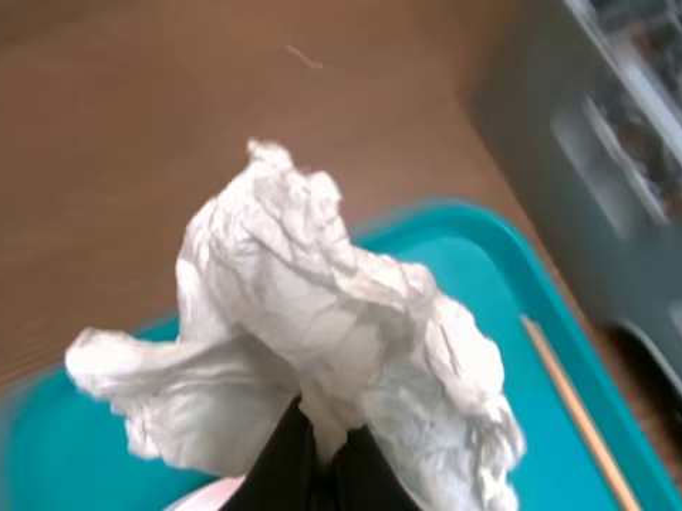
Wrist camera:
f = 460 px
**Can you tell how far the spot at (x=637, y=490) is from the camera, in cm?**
Somewhere near 24.8cm.

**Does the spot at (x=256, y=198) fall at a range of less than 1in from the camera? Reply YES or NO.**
NO

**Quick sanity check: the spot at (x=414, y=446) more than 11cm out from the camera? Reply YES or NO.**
NO

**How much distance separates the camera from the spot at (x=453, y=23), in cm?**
Estimated at 33.5cm.

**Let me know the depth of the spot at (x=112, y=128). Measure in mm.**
314mm or so.

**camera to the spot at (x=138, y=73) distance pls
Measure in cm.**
32.5cm from the camera.

